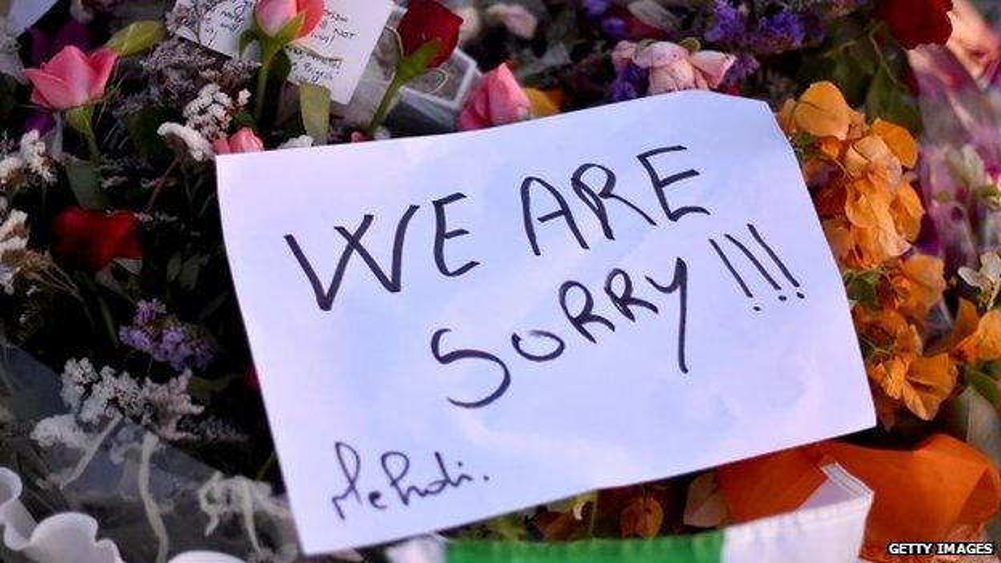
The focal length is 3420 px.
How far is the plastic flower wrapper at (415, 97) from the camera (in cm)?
191.8
